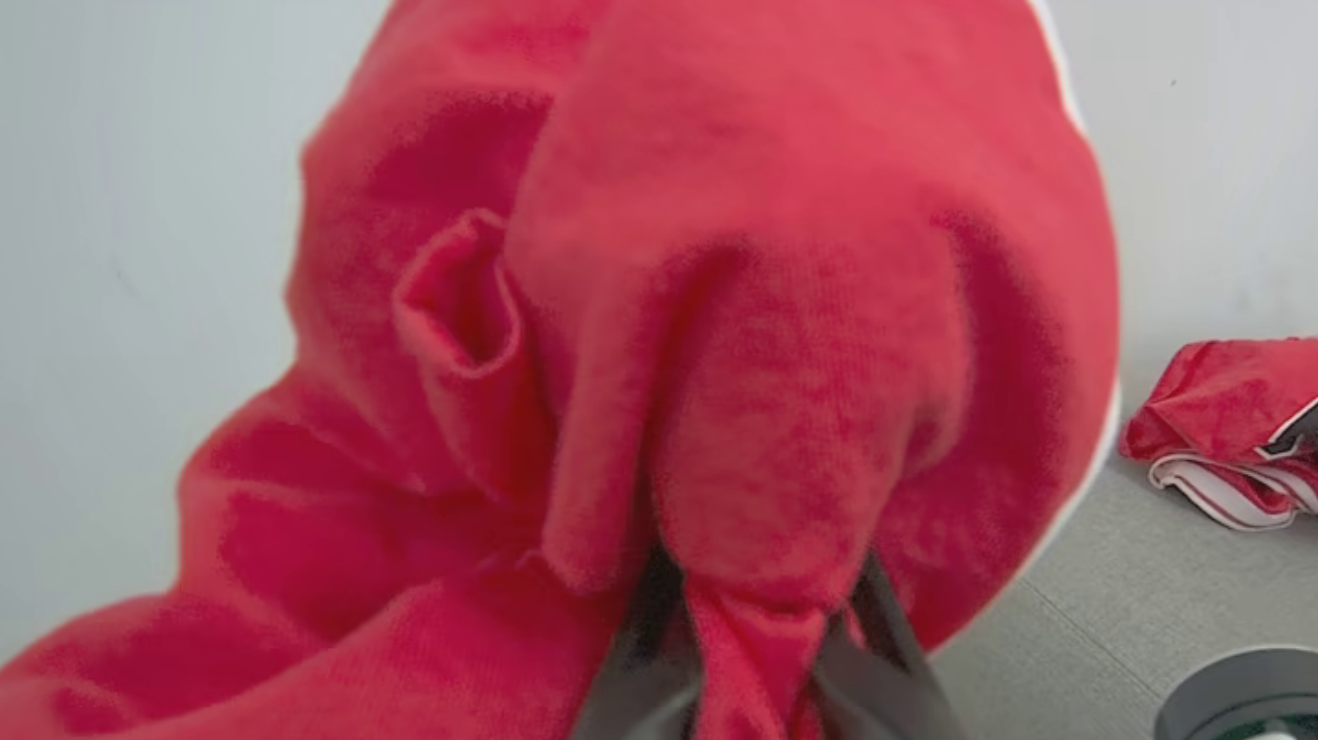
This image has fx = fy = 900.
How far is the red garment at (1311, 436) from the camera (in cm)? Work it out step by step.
Real size ≈ 10.5 cm
Edge pixels: (1311, 339), (1311, 511)
Apparent size = 511 - 339 = 172 px
Depth = focal length × real size / apparent size = 900 × 10.5 / 172 = 54.9 cm
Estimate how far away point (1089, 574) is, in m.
0.530
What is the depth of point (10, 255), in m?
0.519
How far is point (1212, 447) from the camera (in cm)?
54.4
